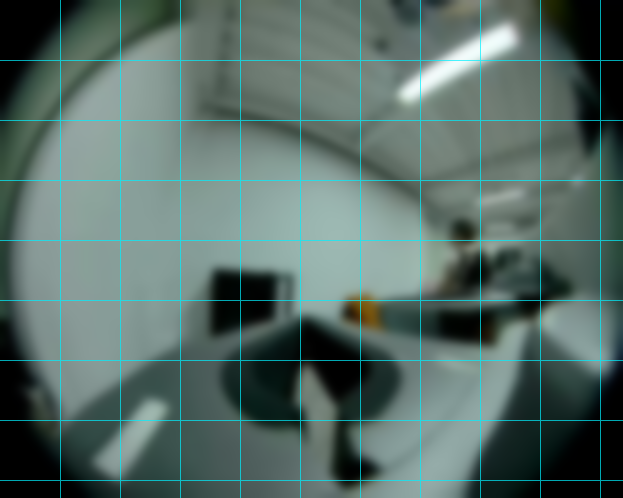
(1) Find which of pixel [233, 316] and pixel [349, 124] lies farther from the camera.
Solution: pixel [349, 124]
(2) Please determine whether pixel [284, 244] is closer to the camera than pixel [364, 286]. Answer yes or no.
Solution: Yes
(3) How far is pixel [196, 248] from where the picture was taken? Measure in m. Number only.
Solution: 1.04
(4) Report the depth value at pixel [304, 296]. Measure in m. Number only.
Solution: 1.42
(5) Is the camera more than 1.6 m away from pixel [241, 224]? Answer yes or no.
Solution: No
